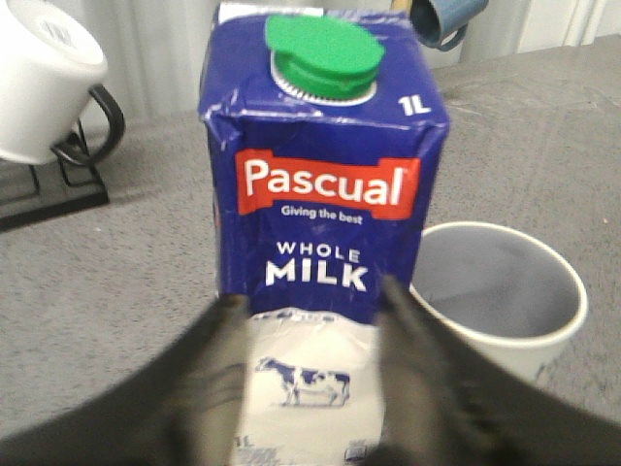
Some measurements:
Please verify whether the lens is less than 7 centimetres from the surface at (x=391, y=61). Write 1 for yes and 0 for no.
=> 0
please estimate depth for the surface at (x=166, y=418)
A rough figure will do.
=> 6 centimetres
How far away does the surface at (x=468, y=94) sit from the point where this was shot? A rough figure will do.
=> 69 centimetres
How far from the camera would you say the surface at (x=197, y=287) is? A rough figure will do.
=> 33 centimetres
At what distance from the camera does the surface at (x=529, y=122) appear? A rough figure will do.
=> 63 centimetres
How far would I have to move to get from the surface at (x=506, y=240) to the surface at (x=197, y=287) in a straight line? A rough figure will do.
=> 20 centimetres
